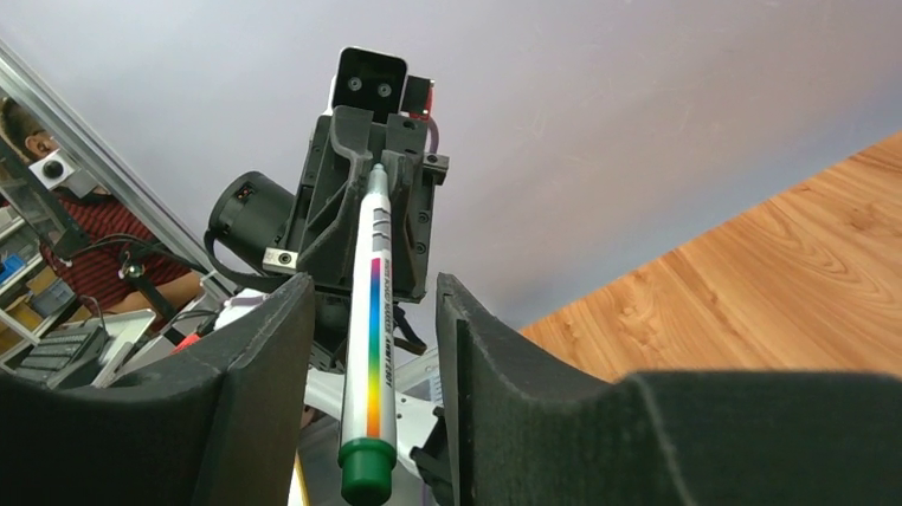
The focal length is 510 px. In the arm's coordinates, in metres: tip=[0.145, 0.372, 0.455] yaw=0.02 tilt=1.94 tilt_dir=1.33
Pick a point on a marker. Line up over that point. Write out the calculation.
Marker: pixel (367, 455)
Spot straight below the gripper: (375, 285)
Error right in the image ~ 0.004 m
Error up in the image ~ -0.064 m
Image right, in the arm's axes = (cos(yaw), sin(yaw)) = (cos(0.02), sin(0.02)) = (1.000, 0.020)
Image up, in the arm's axes = (-sin(yaw), cos(yaw)) = (-0.020, 1.000)
Move = error right * image right + error up * image up = 0.004 * (1.000, 0.020) + (-0.064) * (-0.020, 1.000) = (0.005, -0.064) m
New position = tip + move = (0.145, 0.372) + (0.005, -0.064) = (0.150, 0.308) m
Distance to move = sqrt(0.005**2 + (-0.064)**2) = 0.064 m
Lined up already (within 0.02 m)? 0.064 >= 0.02, so no
